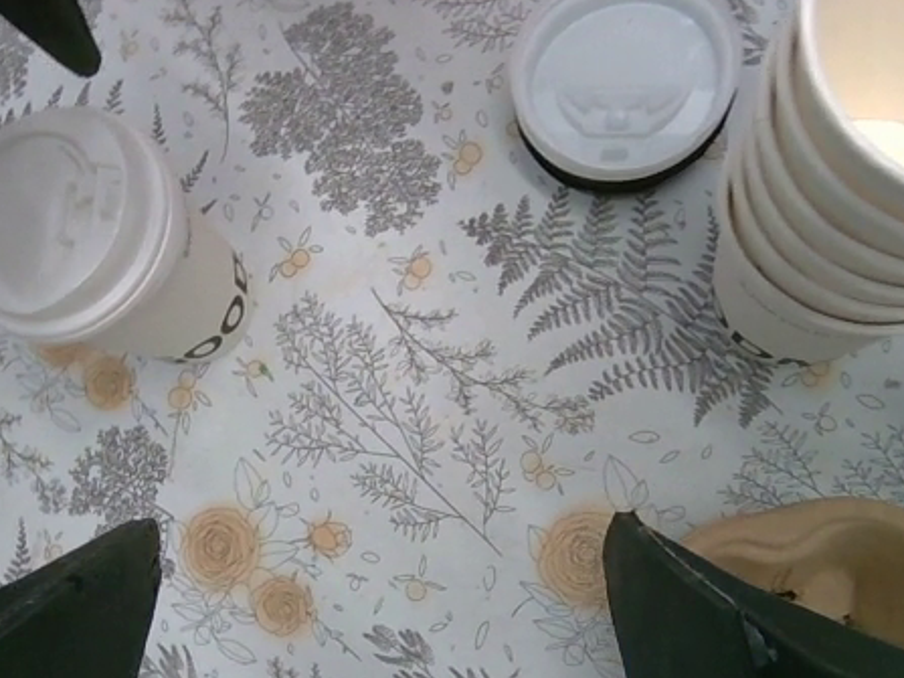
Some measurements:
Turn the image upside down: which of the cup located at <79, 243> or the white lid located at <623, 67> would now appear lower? the white lid
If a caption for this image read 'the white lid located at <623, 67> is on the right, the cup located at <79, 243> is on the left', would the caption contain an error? no
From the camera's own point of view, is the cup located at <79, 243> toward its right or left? left
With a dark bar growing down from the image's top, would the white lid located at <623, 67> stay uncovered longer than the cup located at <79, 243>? no
